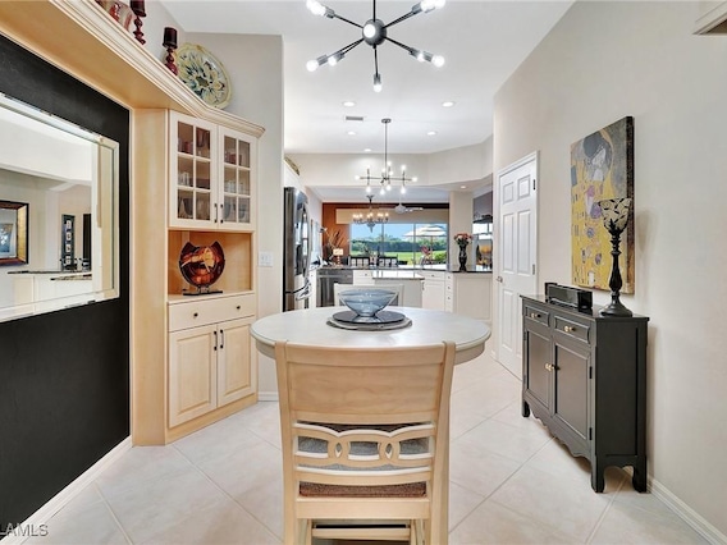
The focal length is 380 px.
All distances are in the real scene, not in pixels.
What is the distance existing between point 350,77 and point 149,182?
7.90 ft

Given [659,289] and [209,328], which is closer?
[659,289]

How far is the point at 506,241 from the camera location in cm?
397

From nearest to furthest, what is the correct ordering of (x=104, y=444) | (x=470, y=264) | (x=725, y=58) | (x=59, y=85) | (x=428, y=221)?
1. (x=725, y=58)
2. (x=59, y=85)
3. (x=104, y=444)
4. (x=470, y=264)
5. (x=428, y=221)

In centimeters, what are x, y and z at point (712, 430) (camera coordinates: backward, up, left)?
(-160, -68, -149)

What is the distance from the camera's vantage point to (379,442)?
107 cm

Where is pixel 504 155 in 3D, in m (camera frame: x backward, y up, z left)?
(-3.97, 1.24, -1.49)

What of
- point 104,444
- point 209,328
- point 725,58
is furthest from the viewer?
point 209,328

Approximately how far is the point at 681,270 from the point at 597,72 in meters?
1.44

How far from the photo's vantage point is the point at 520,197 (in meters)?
3.63

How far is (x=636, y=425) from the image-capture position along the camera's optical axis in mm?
1944

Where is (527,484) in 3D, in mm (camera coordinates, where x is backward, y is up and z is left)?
(-1977, -1112, -865)

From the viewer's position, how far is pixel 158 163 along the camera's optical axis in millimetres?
2438

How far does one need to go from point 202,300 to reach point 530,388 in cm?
240

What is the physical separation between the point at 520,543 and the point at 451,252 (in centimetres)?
696

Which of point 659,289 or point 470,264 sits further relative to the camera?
point 470,264

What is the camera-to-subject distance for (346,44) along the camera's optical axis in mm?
3289

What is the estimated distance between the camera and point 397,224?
10.6 meters

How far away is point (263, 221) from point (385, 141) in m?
3.75

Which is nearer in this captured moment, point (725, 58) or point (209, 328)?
point (725, 58)

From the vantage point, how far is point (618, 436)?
6.34ft

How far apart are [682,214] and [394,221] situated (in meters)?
8.82

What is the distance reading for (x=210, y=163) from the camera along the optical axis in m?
2.74
